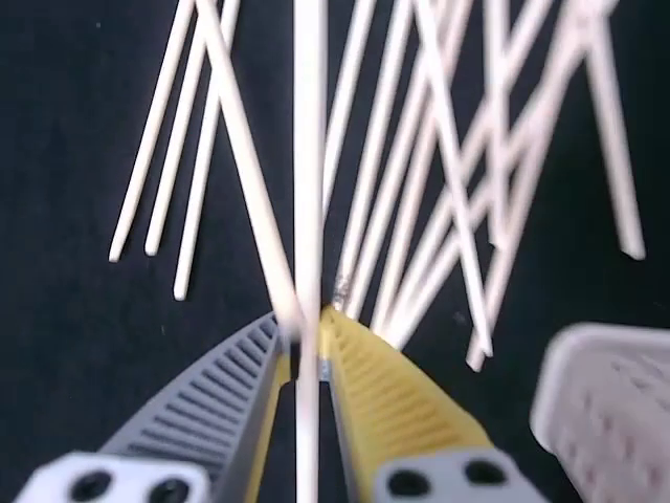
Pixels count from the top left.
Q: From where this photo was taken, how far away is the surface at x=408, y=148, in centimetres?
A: Close to 20.5 cm.
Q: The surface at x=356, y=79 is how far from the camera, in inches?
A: It's roughly 7.8 in from the lens.
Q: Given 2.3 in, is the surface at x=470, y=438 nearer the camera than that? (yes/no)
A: No.
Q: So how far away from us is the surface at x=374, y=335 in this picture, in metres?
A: 0.124 m, roughly.
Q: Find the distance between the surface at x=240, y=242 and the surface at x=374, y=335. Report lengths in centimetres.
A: It comes to 11.3 cm.
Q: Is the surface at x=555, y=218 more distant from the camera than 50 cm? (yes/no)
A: No.
